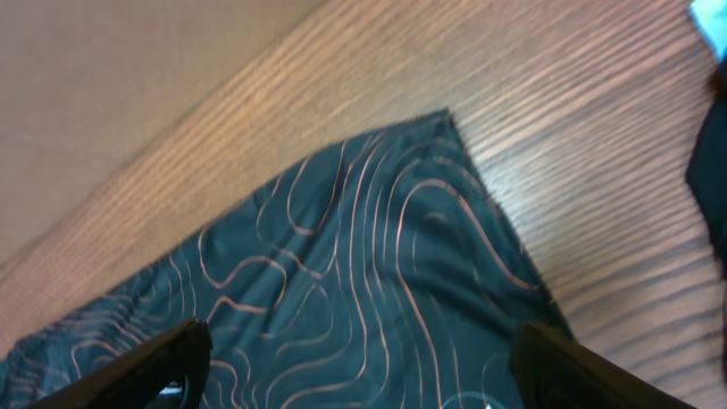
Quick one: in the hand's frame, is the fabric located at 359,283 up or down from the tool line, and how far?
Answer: 7.7 centimetres down
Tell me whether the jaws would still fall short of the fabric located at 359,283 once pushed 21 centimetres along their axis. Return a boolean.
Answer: False
